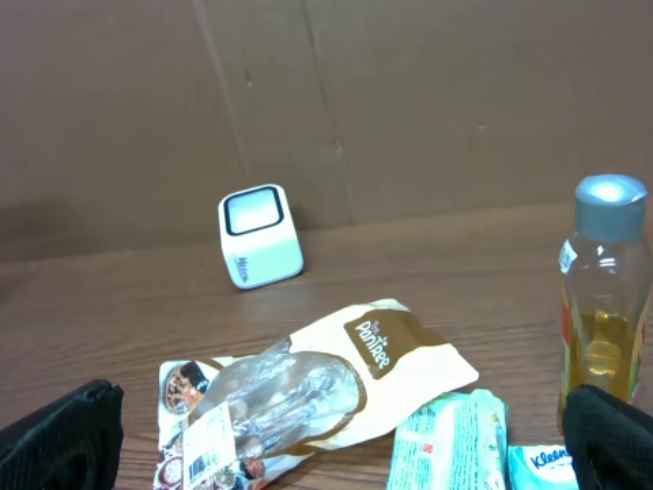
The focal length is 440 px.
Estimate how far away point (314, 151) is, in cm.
62.0
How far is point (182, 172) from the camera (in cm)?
68.1
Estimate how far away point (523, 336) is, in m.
0.369
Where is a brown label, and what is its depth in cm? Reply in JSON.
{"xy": [387, 334], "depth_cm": 34.9}
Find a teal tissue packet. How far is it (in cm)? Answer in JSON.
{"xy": [449, 437], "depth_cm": 26.4}
